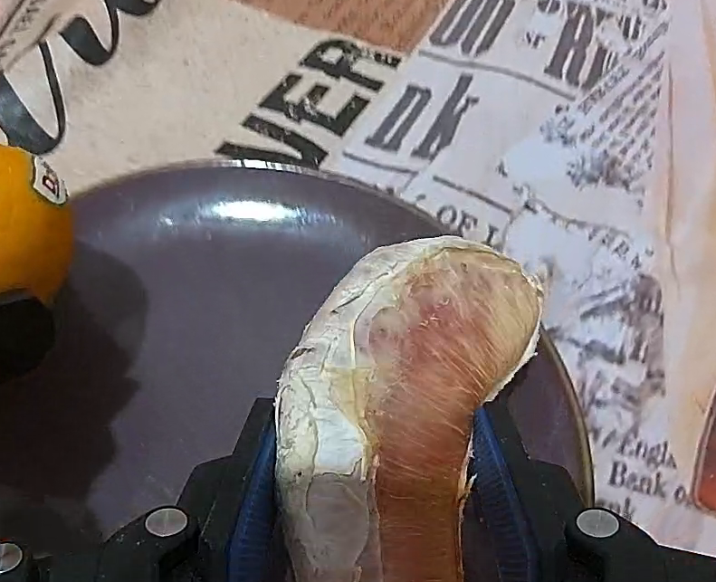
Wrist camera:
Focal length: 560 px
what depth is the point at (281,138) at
21 cm
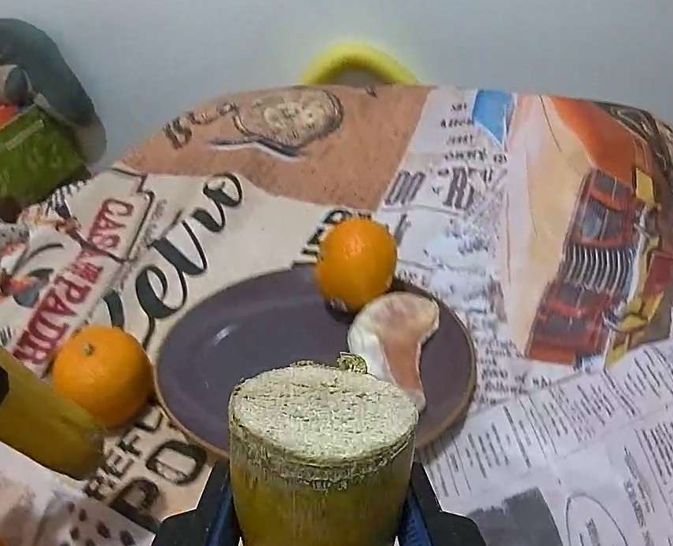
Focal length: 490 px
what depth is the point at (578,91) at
114 cm
